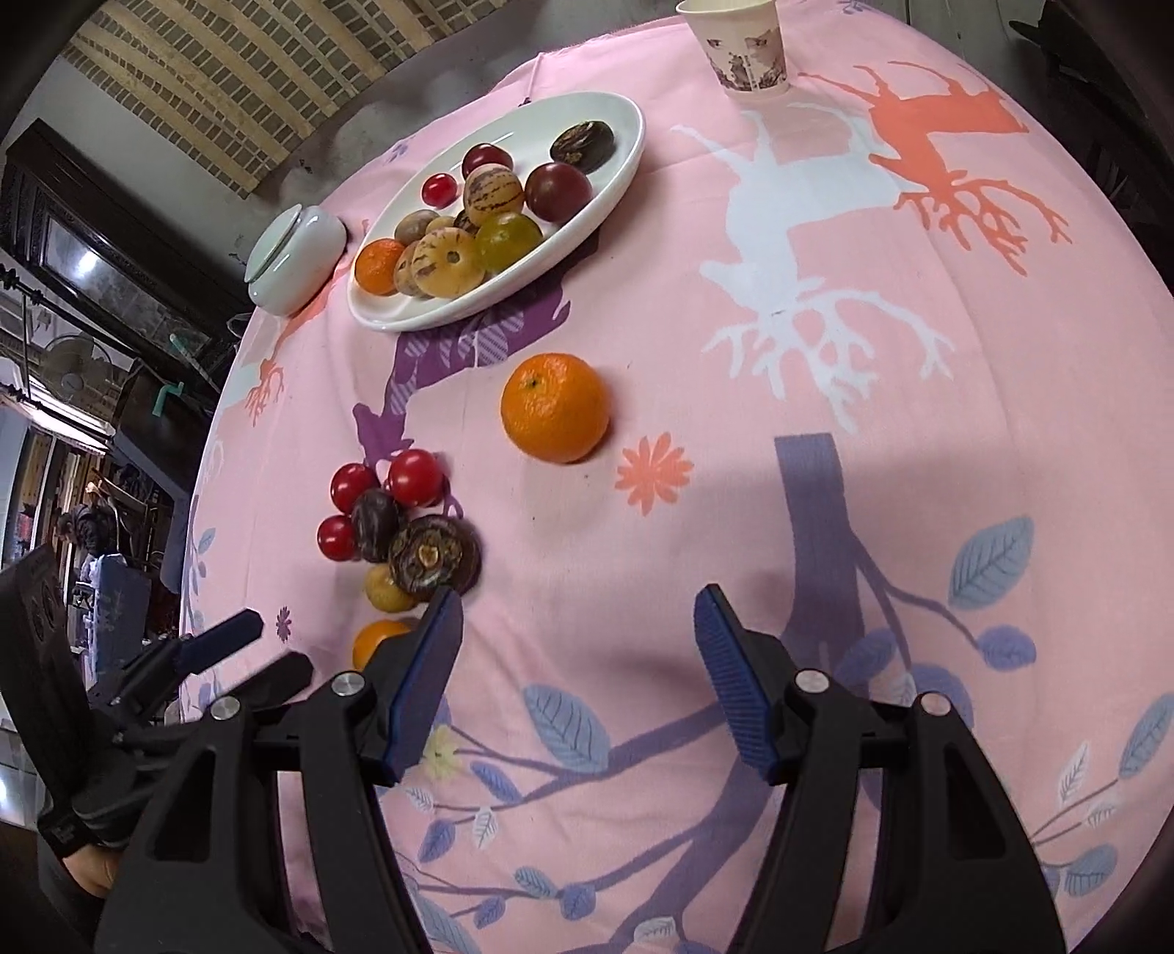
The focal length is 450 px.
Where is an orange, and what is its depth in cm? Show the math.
Location: (556, 405)
Opposite edges: (500, 408), (609, 408)
Size in the image = 609 - 500 = 109 px
Actual size ~ 4.5 cm
Depth = focal length * actual size / size in the image = 450 * 4.5 / 109 = 18.6 cm
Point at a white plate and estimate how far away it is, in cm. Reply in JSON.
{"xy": [527, 130], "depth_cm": 30.2}
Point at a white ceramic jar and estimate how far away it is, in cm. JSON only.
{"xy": [295, 256], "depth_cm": 36.6}
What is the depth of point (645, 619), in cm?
16.6
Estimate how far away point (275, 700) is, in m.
0.13
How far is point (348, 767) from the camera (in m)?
0.05
